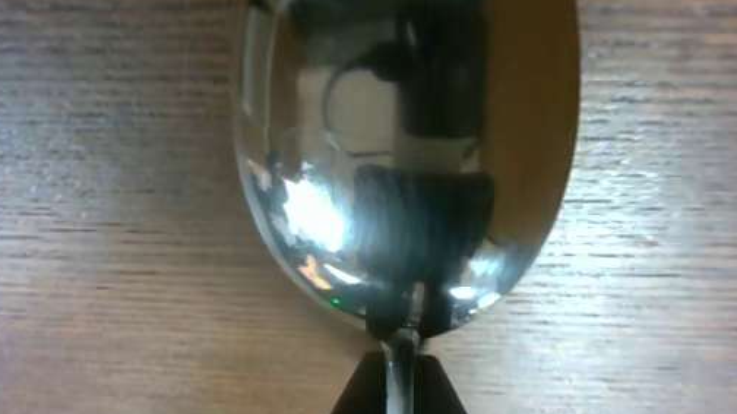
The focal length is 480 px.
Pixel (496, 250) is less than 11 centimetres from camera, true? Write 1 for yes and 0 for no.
1
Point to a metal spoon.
(404, 130)
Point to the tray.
no tray in this image
